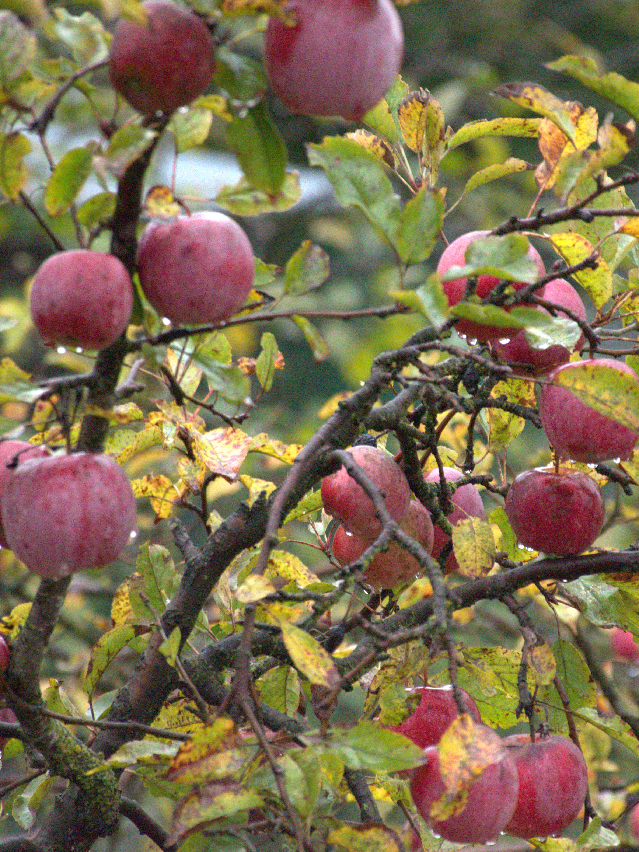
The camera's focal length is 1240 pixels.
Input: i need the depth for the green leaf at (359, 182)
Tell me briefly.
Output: The camera sees the green leaf at (359, 182) at a depth of 80.6 cm.
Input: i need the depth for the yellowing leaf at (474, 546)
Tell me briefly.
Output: The camera sees the yellowing leaf at (474, 546) at a depth of 90.8 cm.
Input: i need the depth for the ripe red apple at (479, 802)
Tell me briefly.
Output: The camera sees the ripe red apple at (479, 802) at a depth of 80.0 cm.
